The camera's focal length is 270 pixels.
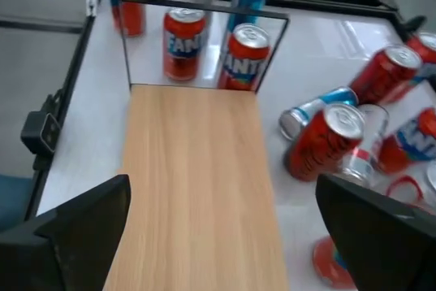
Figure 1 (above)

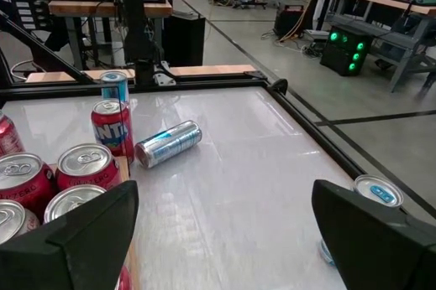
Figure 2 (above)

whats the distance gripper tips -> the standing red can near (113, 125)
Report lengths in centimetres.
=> 38 cm
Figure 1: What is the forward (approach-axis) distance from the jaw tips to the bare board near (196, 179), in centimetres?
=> 20 cm
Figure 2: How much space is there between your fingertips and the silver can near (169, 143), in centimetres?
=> 41 cm
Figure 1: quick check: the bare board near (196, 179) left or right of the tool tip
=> left
